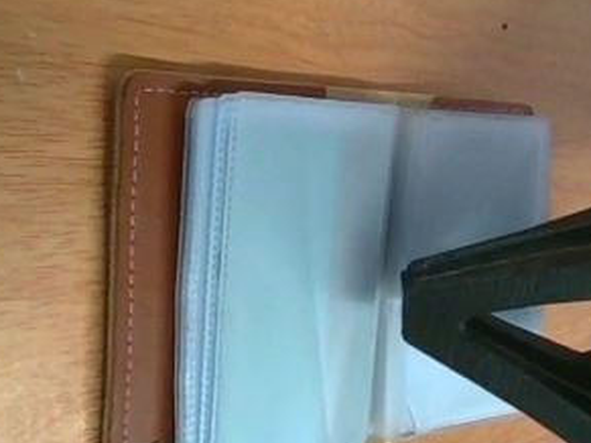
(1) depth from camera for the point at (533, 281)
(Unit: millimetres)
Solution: Estimated at 182 millimetres.
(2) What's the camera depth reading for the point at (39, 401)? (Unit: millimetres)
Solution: About 157 millimetres from the camera.
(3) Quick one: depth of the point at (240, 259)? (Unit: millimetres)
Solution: Somewhere near 177 millimetres.
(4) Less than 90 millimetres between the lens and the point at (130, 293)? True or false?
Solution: False
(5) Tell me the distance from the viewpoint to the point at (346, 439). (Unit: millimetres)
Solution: It's roughly 216 millimetres from the lens.
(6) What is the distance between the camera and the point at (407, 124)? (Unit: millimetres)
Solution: Somewhere near 212 millimetres.
